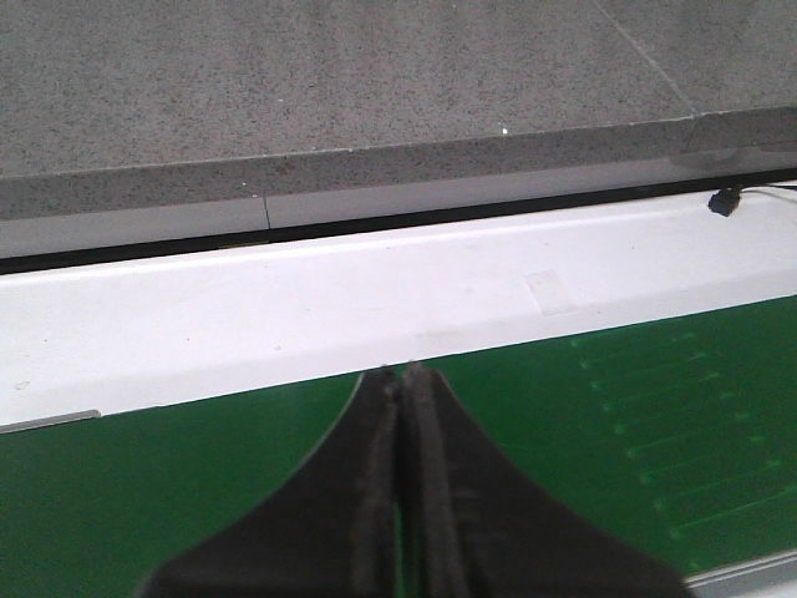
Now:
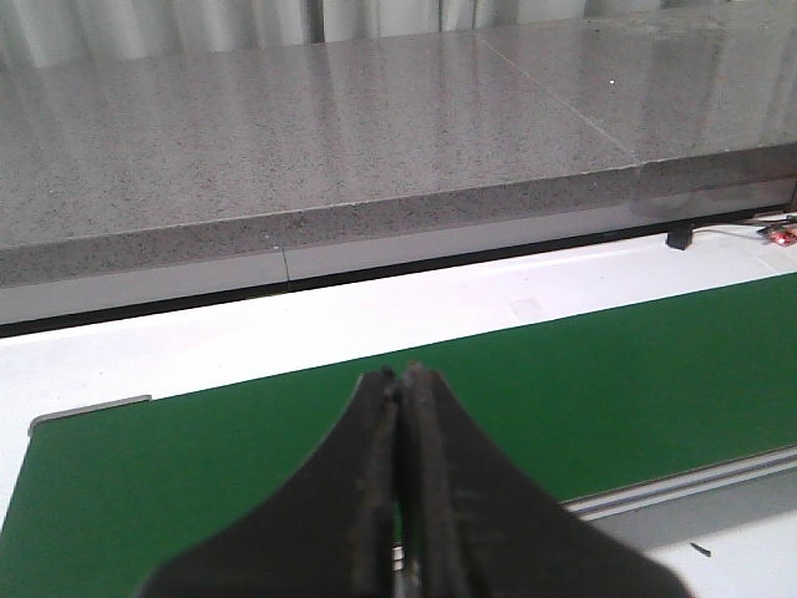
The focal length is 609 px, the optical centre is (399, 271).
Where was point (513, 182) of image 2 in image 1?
[546, 132]
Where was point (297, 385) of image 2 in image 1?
[276, 405]
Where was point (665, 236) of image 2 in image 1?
[708, 196]
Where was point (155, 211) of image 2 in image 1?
[104, 142]
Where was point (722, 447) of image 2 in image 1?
[782, 530]
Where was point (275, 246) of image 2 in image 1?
[254, 194]
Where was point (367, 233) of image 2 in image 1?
[366, 183]
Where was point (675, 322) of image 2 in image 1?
[731, 344]
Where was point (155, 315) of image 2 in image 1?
[107, 265]
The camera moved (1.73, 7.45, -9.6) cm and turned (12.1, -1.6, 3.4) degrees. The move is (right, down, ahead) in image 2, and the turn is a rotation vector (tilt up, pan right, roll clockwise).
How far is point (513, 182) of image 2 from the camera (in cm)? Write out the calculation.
In image 1: (546, 132)
Lens distortion: small
With the camera's turn undone = (546, 132) rotated by (-12.1, 1.6, -3.4) degrees = (555, 254)
Parallax in y = 254 - 182 = 72 px
Pixels from centre = 254 - 271 = -17 px
Depth = (focal length × move down - pixels from centre × move ahead) / parallax = (609 × 7.45 - (-17) × (-9.6)) / 72 = (4537.05 - 163.2) / 72 = 4373.85 / 72 = 60.7 cm
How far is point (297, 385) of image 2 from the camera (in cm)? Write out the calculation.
In image 1: (276, 405)
Lens distortion: small
With the camera's turn undone = (276, 405) rotated by (-12.1, 1.6, -3.4) degrees = (298, 555)
Parallax in y = 555 - 385 = 170 px
Pixels from centre = 555 - 271 = 284 px
Depth = (focal length × move down - pixels from centre × move ahead) / parallax = (609 × 7.45 - 284 × (-9.6)) / 170 = (4537.05 - (-2726.4)) / 170 = 7263.45 / 170 = 42.7 cm
